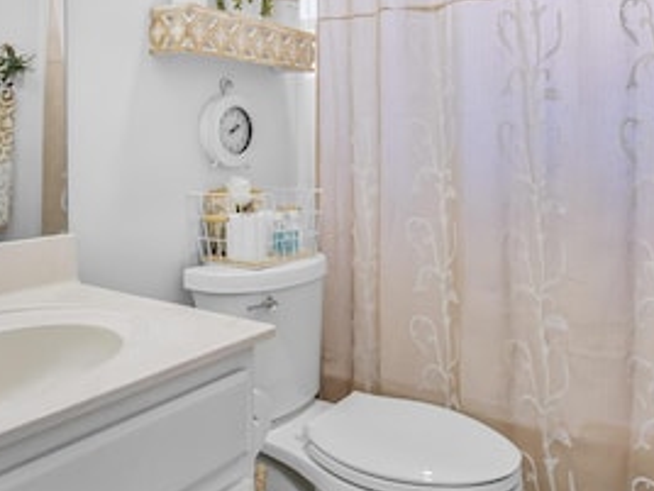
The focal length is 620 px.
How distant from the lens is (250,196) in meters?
1.69

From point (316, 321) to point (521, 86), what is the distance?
0.82m

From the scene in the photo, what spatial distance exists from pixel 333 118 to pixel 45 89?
86 centimetres

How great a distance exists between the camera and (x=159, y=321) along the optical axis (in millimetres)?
1089

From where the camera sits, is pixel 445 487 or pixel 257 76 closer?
pixel 445 487

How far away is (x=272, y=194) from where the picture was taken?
190 centimetres

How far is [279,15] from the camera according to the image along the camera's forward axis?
173 centimetres

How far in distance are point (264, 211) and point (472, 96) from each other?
0.64 m

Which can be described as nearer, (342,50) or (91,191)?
(91,191)

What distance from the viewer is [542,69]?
4.97 ft

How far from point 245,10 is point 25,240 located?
849 millimetres

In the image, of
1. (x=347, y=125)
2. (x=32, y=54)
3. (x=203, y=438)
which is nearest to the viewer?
(x=203, y=438)

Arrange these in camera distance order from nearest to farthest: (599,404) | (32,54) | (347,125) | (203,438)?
(203,438) < (32,54) < (599,404) < (347,125)

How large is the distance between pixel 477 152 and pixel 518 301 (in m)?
0.40

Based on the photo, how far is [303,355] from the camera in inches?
65.6

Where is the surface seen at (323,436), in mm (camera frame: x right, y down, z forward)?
(-7, 418, 1495)

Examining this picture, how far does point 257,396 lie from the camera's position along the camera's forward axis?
3.69 feet

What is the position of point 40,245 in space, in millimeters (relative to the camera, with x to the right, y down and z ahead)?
(-587, -11, 1292)

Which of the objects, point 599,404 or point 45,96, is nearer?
point 45,96

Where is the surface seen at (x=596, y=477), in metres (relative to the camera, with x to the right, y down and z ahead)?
(0.66, 0.55, 1.60)

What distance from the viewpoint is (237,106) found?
1.73 metres

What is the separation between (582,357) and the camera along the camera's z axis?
1574 mm

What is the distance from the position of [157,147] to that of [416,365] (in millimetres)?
938
